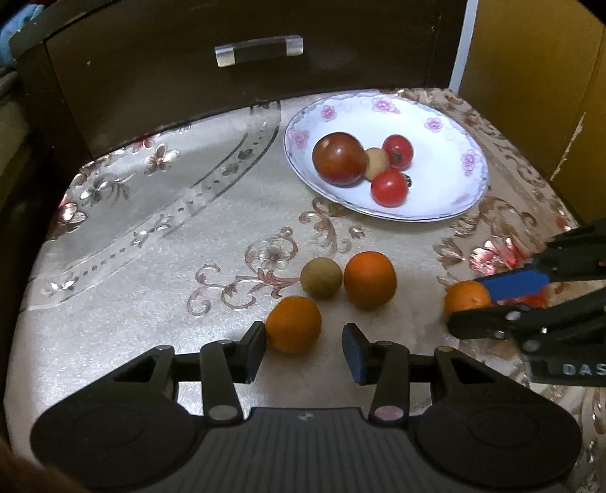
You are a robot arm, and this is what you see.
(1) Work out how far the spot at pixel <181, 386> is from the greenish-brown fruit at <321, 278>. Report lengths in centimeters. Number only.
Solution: 10.8
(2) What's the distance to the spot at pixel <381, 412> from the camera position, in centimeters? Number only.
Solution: 6.0
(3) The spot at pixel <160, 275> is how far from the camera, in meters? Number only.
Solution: 0.187
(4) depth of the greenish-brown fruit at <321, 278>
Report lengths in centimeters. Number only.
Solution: 16.8
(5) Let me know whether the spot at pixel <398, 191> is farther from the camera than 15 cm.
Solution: Yes
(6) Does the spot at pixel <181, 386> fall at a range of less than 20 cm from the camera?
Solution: Yes
